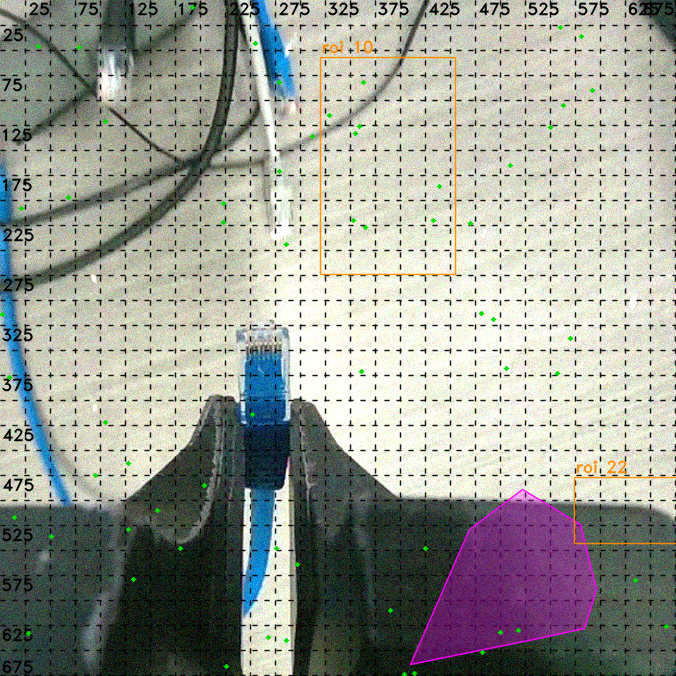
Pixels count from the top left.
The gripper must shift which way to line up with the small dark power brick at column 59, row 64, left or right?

Left.

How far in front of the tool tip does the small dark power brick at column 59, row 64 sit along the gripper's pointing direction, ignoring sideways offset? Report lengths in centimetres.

22.0 cm.

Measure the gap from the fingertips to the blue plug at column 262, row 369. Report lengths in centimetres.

2.4 cm.

